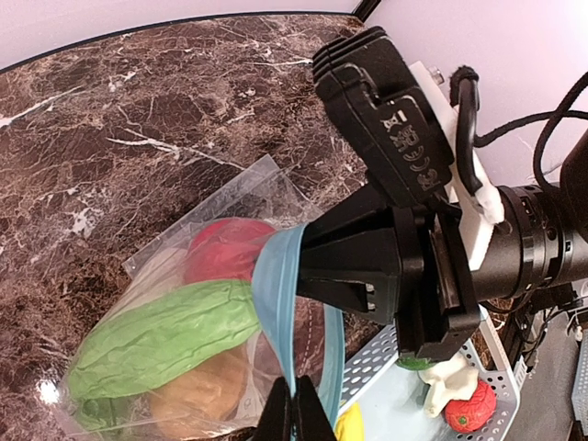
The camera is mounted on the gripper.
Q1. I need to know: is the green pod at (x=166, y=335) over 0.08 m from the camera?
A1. yes

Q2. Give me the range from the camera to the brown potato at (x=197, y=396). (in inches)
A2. Maybe 6.2 in.

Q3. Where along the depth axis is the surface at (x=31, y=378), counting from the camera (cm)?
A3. I'd estimate 17.6 cm.

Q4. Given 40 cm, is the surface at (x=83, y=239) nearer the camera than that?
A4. yes

